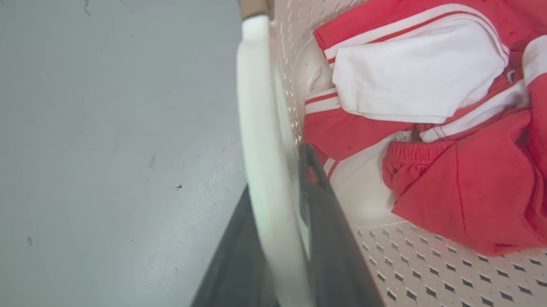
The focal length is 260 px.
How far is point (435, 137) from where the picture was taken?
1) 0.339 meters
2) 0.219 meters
2) 0.219 meters

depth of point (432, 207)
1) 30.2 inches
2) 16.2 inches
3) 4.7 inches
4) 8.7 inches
4) 8.7 inches

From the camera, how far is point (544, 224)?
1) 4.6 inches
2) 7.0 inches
2) 7.0 inches

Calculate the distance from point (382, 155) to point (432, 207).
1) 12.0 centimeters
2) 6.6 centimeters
2) 6.6 centimeters

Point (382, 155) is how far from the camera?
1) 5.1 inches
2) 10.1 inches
2) 10.1 inches

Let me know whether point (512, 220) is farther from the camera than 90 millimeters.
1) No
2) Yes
2) Yes

